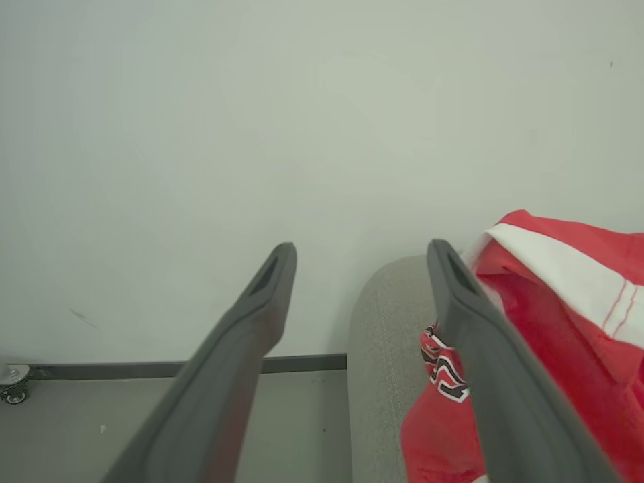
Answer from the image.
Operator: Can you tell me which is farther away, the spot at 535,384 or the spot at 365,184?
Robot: the spot at 365,184
